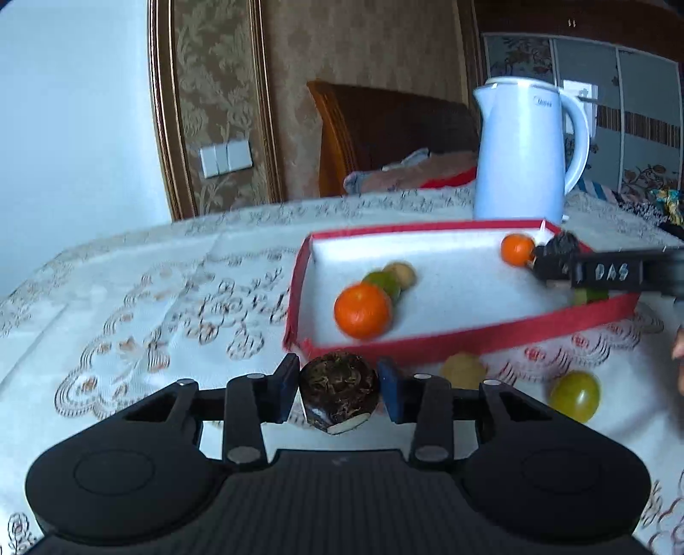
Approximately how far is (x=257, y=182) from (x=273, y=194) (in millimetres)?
82

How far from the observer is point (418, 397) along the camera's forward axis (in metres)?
0.099

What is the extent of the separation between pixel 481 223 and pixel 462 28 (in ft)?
9.529

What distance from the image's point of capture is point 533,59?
7.691 feet

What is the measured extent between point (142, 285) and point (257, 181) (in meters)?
0.757

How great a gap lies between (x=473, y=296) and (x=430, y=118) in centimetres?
181.9

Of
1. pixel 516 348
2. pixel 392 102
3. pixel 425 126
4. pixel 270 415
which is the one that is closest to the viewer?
pixel 270 415

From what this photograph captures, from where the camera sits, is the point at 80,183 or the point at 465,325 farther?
the point at 80,183

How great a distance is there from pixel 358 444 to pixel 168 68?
0.992 metres

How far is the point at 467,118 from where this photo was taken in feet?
7.274

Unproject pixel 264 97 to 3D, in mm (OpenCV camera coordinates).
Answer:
(-253, -639, 942)

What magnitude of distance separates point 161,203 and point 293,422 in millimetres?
859

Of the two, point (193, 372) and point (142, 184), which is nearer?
point (193, 372)

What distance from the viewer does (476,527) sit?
0.038 m

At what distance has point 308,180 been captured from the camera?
49.58 inches

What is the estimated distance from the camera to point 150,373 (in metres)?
0.219

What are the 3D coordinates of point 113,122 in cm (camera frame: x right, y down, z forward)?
(-62.8, -45.2, 64.3)

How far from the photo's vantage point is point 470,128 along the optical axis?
2.253 meters

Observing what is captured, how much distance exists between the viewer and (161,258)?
1.451 ft

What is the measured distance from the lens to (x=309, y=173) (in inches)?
49.29

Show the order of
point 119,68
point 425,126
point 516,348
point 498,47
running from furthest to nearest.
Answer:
point 498,47 → point 425,126 → point 119,68 → point 516,348

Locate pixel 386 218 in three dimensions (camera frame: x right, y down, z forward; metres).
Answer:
(0.077, -0.106, 0.506)

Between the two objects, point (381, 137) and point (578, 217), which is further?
point (381, 137)
